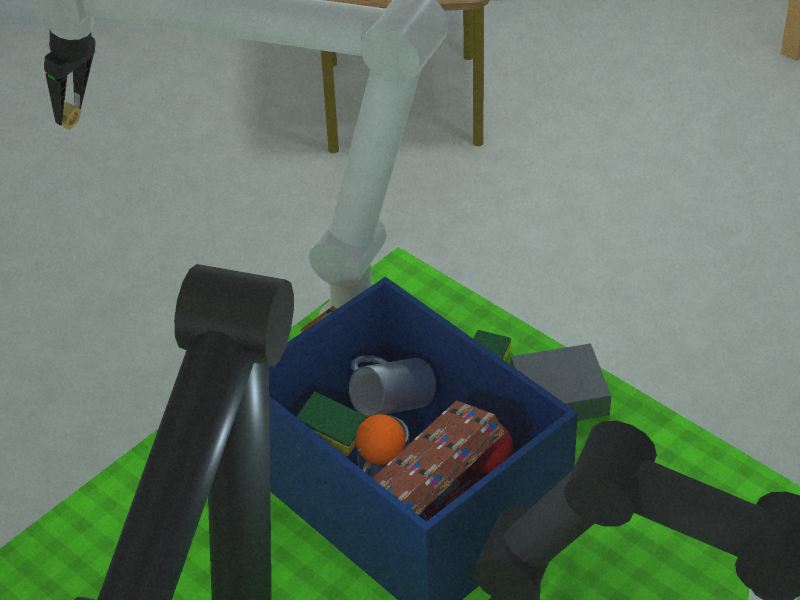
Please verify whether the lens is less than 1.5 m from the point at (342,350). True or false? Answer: false
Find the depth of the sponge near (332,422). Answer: approximately 2.52 m
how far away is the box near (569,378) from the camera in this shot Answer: approximately 2.71 m
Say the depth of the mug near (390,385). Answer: approximately 2.54 m
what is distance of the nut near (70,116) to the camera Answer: approximately 2.81 m
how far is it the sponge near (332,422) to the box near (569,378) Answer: approximately 0.42 m
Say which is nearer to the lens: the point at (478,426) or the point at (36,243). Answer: the point at (478,426)
